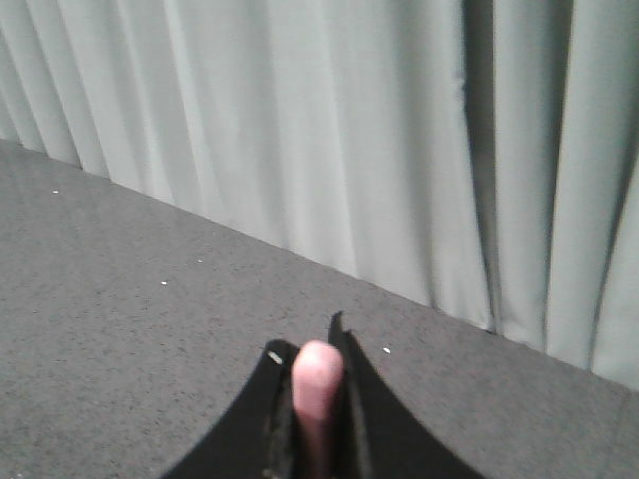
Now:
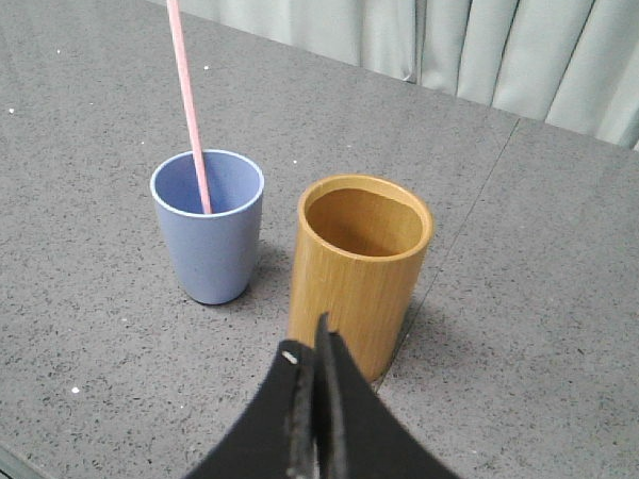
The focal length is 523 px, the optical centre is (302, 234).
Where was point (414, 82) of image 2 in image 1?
[494, 332]
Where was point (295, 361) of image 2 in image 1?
on the gripper
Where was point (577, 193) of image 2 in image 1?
out of view
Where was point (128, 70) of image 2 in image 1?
[192, 325]
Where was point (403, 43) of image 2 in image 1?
[476, 295]
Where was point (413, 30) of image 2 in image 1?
[486, 286]
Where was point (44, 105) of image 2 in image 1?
[104, 381]
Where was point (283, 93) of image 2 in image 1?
hidden
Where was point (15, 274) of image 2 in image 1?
out of view
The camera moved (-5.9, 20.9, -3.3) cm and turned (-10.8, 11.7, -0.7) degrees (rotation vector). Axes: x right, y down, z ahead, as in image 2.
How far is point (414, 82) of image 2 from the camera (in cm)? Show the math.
Match in image 1: (494, 332)
Lens distortion: small
Corrected for the turn = (494, 332) rotated by (10.8, -11.7, 0.7) degrees = (377, 231)
Disparity in y = 231 - 82 = 149 px
Pixels from centre = 231 - 234 = -3 px
Depth = (focal length * move down - pixels from centre * move ahead) / disparity = (523 * 20.9 - (-3) * (-3.3)) / 149 = (10930.7 - 9.9) / 149 = 10920.8 / 149 = 73.3 cm
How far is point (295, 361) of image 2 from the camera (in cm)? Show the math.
Match in image 1: it moves with the camera, so can't triangulate
Depth ≈ 10.0 cm
